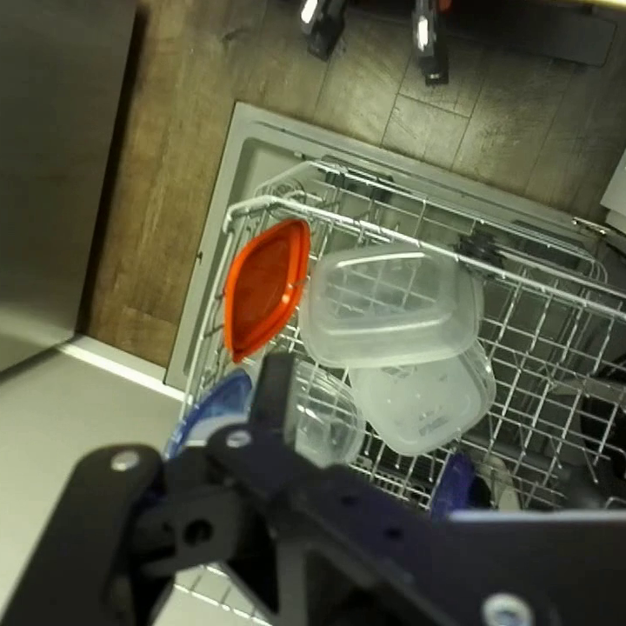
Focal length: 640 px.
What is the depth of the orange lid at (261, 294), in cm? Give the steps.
True size: about 17.1 cm
Opposite edges: (246, 355), (280, 222)
Size in pixels = sqrt((280 - 246)^2 + (355 - 222)^2) = 137 px
Distance from the camera = focal length * true size / size in pixels = 640 * 17.1 / 137 = 79.9 cm
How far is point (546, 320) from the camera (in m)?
0.794
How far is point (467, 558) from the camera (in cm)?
7.7
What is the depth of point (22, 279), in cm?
119.3
